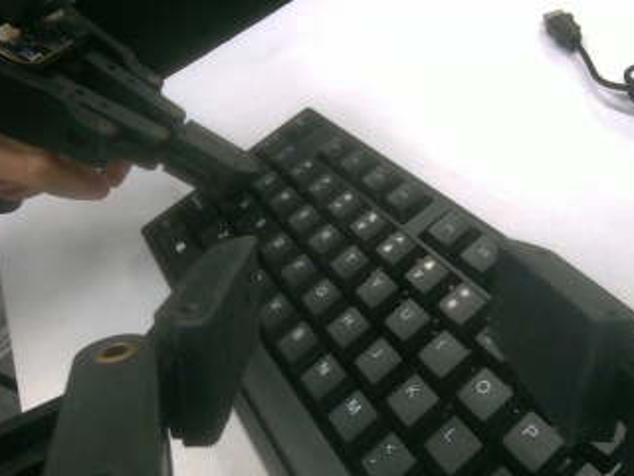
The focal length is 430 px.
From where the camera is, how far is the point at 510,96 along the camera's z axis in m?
0.253

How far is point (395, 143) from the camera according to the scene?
0.257 meters

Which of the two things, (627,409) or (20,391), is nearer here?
(627,409)

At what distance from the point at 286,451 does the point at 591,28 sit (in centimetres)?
30.5

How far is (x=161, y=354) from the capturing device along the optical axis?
0.227 feet

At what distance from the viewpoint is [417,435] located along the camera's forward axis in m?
0.140

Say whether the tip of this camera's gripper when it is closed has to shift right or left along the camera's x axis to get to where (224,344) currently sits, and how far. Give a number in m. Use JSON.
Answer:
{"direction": "left", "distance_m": 0.030}

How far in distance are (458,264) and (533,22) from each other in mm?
220

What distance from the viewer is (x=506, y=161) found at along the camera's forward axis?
22.4 centimetres

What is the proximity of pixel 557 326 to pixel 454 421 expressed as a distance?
0.076 meters

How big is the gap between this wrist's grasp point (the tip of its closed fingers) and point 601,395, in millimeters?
58

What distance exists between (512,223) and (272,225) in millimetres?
116

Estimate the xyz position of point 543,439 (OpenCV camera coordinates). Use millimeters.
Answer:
(68, 61, 126)

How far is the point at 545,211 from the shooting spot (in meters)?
0.198

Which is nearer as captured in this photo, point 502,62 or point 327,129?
point 327,129

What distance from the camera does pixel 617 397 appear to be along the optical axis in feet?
0.222

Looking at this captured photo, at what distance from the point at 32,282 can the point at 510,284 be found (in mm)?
290

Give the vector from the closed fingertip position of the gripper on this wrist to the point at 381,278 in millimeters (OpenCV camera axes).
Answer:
(13, 10, 66)

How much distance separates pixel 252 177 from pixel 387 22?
0.210 metres

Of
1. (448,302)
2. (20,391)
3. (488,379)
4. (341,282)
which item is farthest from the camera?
(20,391)

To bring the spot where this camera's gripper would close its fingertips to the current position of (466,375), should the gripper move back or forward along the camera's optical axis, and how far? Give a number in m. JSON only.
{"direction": "forward", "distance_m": 0.034}

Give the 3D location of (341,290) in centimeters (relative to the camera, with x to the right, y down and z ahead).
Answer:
(1.1, 2.3, 18.7)

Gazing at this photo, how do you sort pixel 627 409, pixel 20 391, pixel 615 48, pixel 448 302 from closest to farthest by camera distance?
pixel 627 409
pixel 448 302
pixel 20 391
pixel 615 48

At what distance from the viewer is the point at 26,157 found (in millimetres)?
192

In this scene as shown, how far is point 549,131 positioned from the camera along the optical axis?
0.227 m

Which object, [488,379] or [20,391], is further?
[20,391]

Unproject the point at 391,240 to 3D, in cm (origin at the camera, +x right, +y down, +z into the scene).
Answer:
(3.3, 0.1, 18.7)
